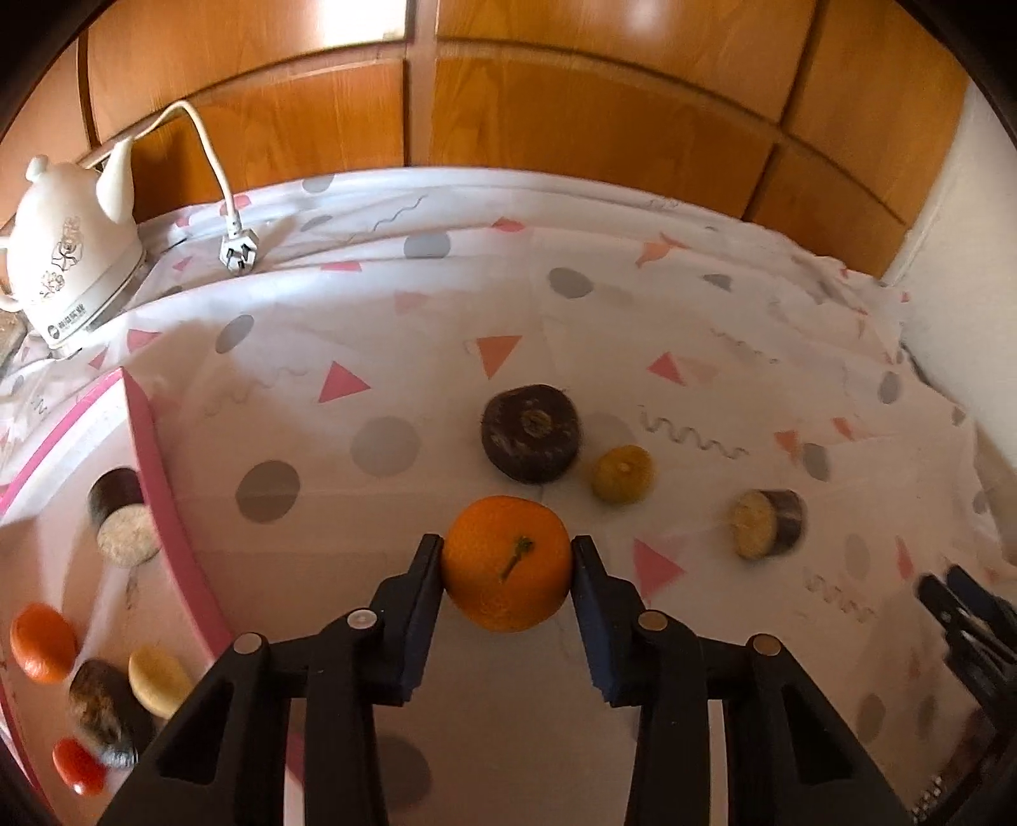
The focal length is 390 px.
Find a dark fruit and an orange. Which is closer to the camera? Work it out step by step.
Dark fruit: at (531, 434), depth ≈ 15.1 cm
Orange: at (506, 555), depth ≈ 9.5 cm
Comparison: 9.5 < 15.1
Closer to the camera: orange
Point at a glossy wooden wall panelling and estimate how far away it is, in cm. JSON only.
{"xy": [255, 156], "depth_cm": 23.6}
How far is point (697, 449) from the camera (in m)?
0.185
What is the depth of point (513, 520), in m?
0.102
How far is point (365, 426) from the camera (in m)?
0.166
